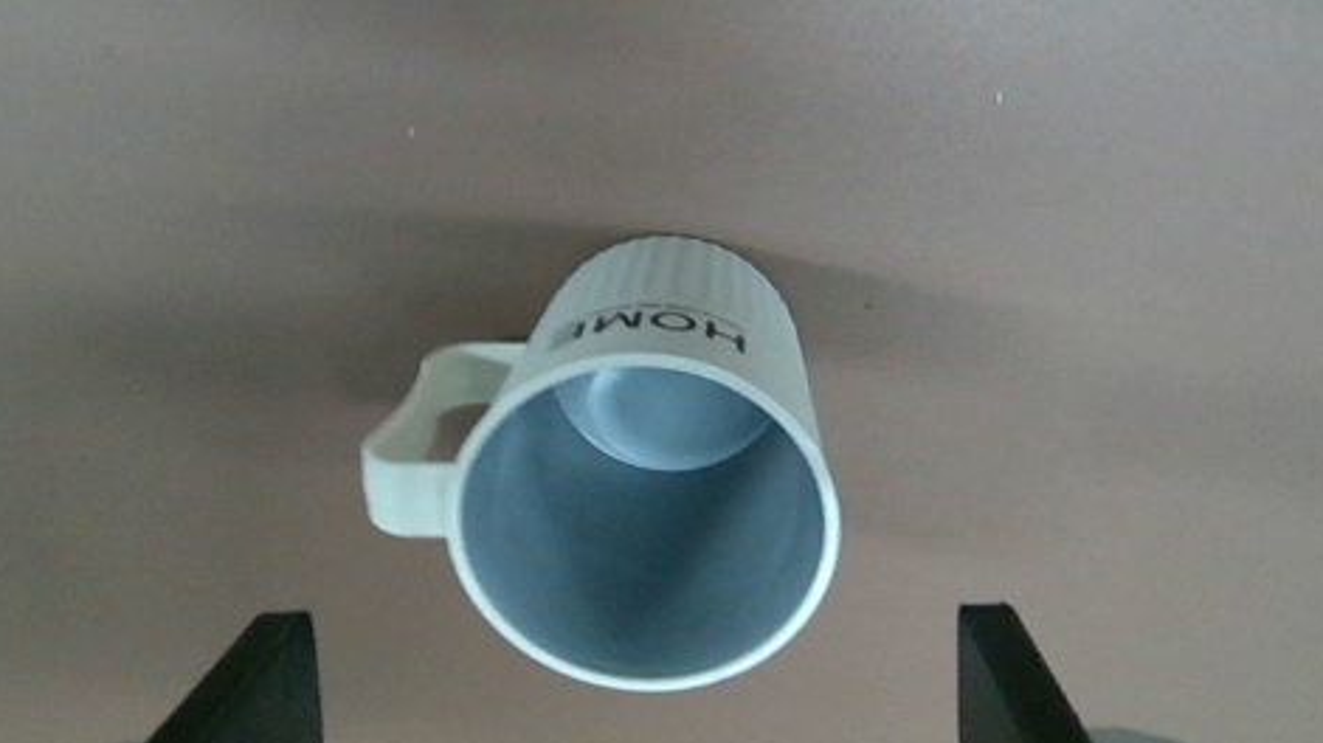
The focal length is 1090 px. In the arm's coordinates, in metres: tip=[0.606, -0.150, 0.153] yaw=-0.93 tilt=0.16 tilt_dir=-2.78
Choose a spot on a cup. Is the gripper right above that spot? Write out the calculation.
Cup: pixel (643, 491)
Where the gripper would land: (693, 289)
Error right in the picture ≈ -0.015 m
Error up in the picture ≈ -0.057 m
Picture right, in the arm's axes = (cos(yaw), sin(yaw)) = (cos(-0.93), sin(-0.93)) = (0.598, -0.802)
Picture up, in the arm's axes = (-sin(yaw), cos(yaw)) = (0.802, 0.598)
Move = error right · picture right + error up · picture up = -0.015 · (0.598, -0.802) + (-0.057) · (0.802, 0.598) = (-0.055, -0.022) m
Target = tip + move = (0.606, -0.150) + (-0.055, -0.022) = (0.551, -0.172) m
Distance to move = √((-0.055)² + (-0.022)²) = 0.059 m
Lined up (within 0.02 m)? 0.059 ≥ 0.02, so no
